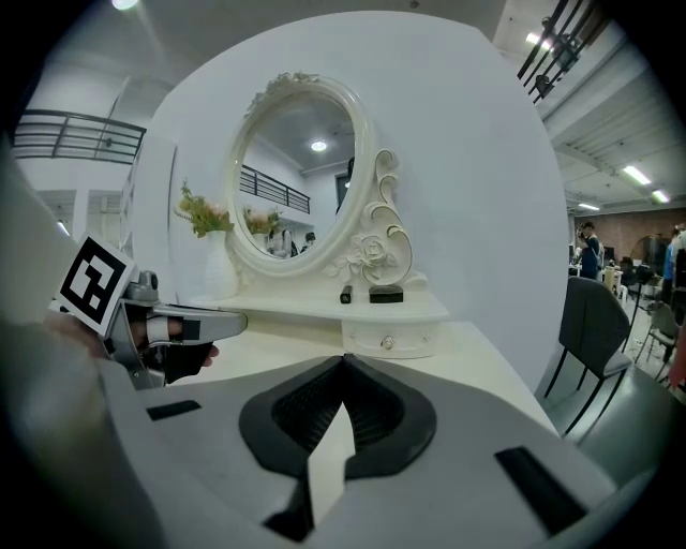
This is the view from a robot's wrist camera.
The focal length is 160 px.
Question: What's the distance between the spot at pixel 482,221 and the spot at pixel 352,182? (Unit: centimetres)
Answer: 33.8 centimetres

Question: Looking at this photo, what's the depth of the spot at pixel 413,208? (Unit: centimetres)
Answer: 36.5 centimetres

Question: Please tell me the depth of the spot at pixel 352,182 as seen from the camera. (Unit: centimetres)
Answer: 33.8 centimetres

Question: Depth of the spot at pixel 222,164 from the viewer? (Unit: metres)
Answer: 0.441 metres

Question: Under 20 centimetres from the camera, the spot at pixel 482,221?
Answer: No

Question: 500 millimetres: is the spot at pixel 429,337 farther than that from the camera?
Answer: No

